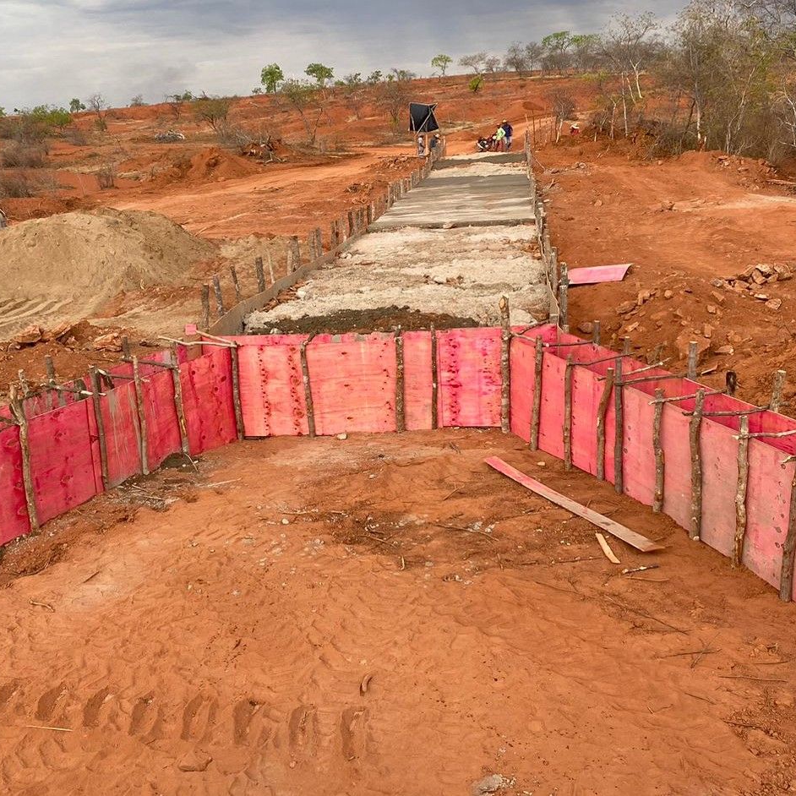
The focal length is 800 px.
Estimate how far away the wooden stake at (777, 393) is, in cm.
753.9
